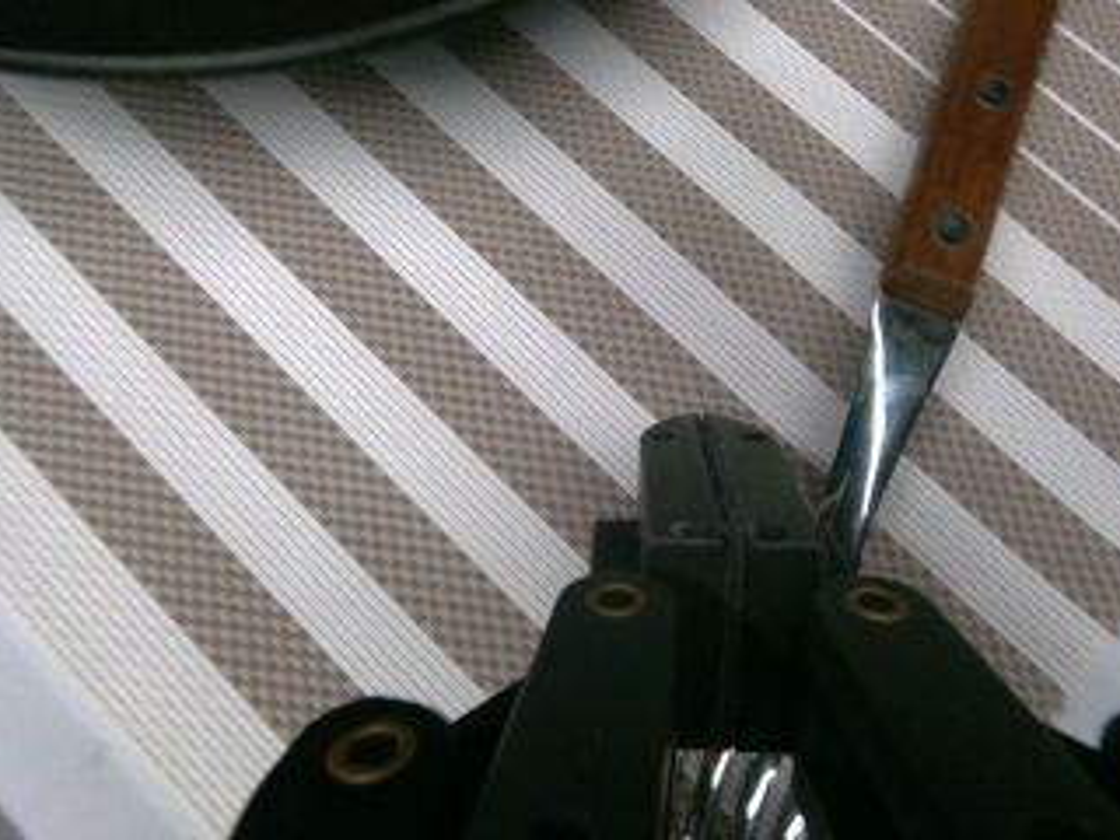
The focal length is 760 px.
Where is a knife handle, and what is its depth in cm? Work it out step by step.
Position in the image: (953, 197)
Opposite edges: (926, 137), (1010, 162)
Size in the image = sqrt((1010 - 926)^2 + (162 - 137)^2) = 88 px
Real size ≈ 1.3 cm
Depth = focal length * real size / size in the image = 760 * 1.3 / 88 = 11.2 cm
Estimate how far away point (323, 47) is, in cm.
10.4
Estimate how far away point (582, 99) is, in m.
0.13
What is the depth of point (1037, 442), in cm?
12.1
